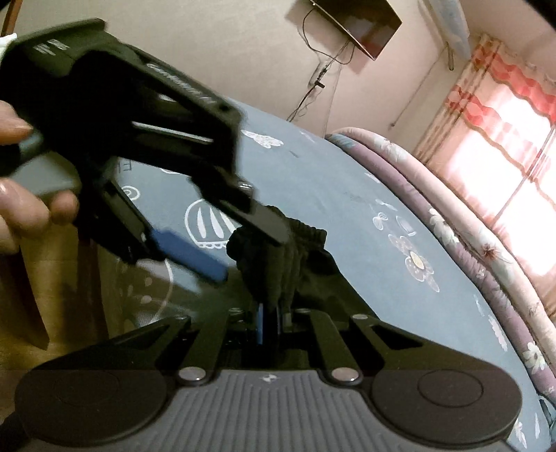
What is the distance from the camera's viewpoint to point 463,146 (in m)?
1.820

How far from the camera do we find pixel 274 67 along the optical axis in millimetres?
1242

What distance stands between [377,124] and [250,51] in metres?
1.422

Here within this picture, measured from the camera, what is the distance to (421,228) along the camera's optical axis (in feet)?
2.725

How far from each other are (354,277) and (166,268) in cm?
23.8

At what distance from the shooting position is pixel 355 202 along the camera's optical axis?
22.86 inches

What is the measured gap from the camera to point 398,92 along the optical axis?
72.11 inches

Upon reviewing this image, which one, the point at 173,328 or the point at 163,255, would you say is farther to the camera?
the point at 163,255

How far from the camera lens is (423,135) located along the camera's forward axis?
82.87 inches

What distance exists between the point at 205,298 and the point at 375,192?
0.750 meters

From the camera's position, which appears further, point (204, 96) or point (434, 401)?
point (204, 96)

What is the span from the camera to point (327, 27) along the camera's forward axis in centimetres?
114.8

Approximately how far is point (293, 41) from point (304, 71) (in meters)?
0.230

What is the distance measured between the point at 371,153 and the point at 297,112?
703mm

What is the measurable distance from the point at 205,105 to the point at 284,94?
158.7cm

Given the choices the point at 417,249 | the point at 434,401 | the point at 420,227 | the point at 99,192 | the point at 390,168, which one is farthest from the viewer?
the point at 390,168

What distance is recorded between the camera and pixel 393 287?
371 millimetres

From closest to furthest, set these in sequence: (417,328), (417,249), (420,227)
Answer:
(417,328) < (417,249) < (420,227)

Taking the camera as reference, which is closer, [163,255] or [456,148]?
[163,255]

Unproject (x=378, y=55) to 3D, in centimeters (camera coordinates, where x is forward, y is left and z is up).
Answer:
(134.6, -75.2, 130.0)

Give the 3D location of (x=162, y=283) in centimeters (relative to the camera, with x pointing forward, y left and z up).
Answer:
(17.6, 7.9, -3.1)

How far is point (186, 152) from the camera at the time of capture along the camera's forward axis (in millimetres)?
104

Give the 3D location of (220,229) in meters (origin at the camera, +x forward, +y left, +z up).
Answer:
(0.262, 0.052, 0.012)
